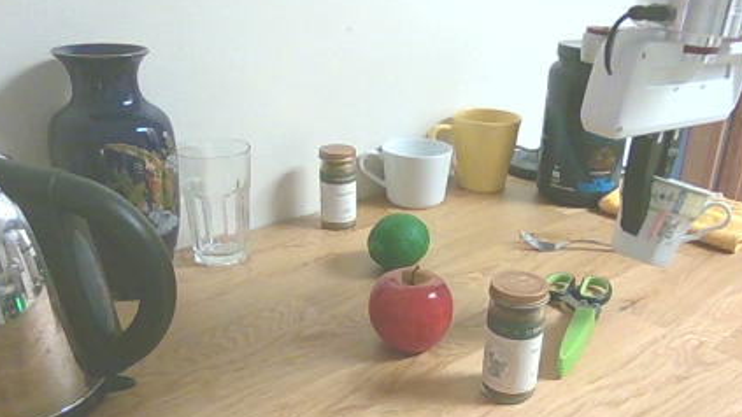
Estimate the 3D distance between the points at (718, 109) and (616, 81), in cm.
16.3
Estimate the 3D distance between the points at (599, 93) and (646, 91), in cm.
3.9
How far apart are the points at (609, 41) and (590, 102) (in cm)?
4.8
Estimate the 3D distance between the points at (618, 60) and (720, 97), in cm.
15.8
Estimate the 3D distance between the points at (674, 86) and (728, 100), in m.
0.10
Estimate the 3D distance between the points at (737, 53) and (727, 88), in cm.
3.1
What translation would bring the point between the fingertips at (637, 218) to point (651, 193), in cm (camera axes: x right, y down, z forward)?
0.6, -2.1, -2.3
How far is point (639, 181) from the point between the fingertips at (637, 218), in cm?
4.2
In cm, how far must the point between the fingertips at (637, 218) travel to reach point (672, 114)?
10.6
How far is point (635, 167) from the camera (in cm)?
60.8
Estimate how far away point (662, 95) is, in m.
0.55
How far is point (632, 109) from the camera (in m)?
0.53
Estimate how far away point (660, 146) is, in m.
0.59
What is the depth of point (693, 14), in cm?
52.3
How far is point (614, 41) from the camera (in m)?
0.51
